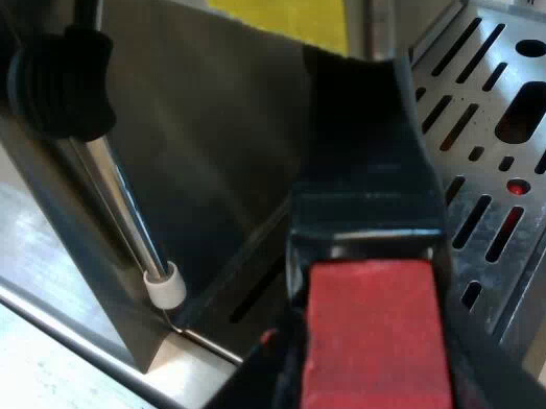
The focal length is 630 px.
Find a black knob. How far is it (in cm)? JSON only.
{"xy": [57, 80], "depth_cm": 16.2}
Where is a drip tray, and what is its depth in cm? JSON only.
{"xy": [543, 138], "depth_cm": 32.3}
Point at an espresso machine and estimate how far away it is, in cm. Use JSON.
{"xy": [209, 138], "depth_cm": 23.5}
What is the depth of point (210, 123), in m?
0.233
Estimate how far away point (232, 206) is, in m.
0.264
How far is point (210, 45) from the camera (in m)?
0.219
